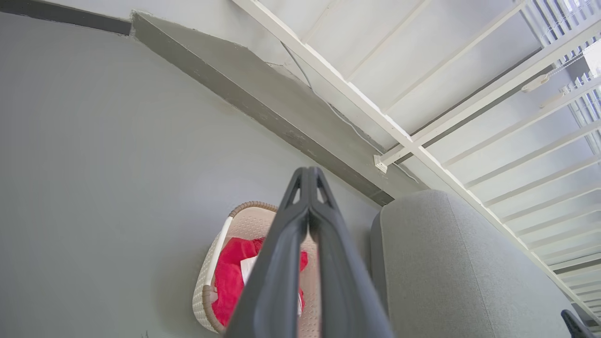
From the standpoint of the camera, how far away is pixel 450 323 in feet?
1.450

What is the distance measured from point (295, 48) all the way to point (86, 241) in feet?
2.369

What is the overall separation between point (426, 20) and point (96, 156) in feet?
3.273

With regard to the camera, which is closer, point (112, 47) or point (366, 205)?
point (112, 47)

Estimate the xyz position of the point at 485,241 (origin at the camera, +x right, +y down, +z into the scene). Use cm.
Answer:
(47.6, 20.4, 56.4)

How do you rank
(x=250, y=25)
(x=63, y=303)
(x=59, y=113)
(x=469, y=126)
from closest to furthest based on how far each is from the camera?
(x=63, y=303) < (x=59, y=113) < (x=250, y=25) < (x=469, y=126)

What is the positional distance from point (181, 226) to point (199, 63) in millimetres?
488

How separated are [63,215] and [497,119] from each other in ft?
4.637

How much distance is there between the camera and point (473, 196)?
109.0 cm

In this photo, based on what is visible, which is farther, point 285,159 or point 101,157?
point 285,159

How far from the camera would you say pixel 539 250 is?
4.084 feet

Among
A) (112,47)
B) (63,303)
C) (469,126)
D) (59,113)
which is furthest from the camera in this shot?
(469,126)

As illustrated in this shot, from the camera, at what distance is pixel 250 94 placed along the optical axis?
740mm

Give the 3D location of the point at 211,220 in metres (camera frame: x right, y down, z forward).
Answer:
(-0.203, 0.139, 0.529)

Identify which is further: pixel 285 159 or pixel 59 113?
pixel 285 159

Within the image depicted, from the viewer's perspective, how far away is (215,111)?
28.17 inches

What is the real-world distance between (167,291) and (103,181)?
0.247 m

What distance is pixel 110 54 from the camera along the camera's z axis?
1.943 feet

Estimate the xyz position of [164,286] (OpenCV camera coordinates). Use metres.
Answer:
(-0.248, 0.232, 0.412)

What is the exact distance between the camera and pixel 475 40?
2.147ft

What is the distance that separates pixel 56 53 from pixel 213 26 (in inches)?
16.92

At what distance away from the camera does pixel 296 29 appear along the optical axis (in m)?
0.791

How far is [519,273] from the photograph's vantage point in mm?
547
